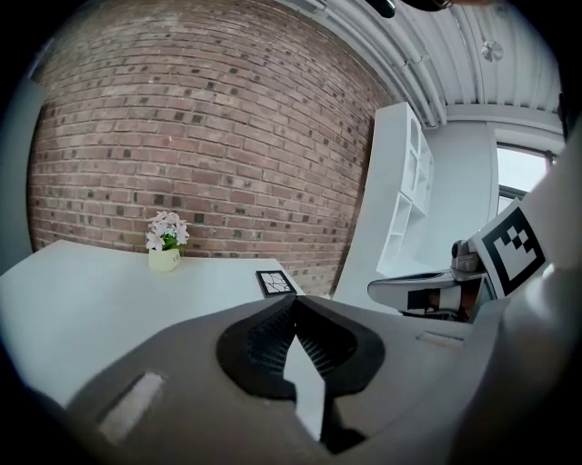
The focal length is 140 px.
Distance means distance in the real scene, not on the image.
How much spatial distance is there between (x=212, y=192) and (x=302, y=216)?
0.46 m

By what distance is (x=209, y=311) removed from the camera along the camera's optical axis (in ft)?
0.95

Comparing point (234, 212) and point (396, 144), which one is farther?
point (396, 144)

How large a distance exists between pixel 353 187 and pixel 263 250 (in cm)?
72.9

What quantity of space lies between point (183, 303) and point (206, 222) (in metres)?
0.35

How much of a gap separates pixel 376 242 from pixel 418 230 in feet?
3.30

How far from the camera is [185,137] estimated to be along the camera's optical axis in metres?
0.40

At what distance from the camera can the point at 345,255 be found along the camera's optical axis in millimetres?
1042

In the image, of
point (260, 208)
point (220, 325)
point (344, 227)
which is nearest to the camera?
point (220, 325)

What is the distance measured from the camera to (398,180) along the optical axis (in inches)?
26.06

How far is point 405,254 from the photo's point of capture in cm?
130.4

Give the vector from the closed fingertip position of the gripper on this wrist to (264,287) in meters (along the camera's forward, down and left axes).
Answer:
(0.320, 0.137, 0.103)

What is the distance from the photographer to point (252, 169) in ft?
1.84

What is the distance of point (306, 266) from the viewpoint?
0.87 meters

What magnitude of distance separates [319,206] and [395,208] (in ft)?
1.48

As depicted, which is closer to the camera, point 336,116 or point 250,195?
point 250,195

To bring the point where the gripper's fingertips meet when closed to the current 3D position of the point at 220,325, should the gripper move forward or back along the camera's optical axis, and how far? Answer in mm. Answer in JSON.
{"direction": "back", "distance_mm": 56}

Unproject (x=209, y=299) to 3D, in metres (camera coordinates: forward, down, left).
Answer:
(0.329, 0.196, 0.235)

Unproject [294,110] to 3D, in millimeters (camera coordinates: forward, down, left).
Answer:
(560, -605, -6)

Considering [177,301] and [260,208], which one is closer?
[177,301]

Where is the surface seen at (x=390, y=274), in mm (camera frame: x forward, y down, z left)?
(725, 278, -605)

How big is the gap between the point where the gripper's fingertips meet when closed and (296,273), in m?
0.77

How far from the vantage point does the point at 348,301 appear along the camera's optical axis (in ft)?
2.95

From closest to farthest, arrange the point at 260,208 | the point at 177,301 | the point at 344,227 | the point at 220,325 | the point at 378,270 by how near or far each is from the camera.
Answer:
the point at 220,325 < the point at 177,301 < the point at 260,208 < the point at 378,270 < the point at 344,227

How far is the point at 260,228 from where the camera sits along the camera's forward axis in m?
0.65

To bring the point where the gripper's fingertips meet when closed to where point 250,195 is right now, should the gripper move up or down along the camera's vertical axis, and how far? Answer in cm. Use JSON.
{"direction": "up", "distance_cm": 20.9}

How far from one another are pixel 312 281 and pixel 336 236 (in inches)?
14.08
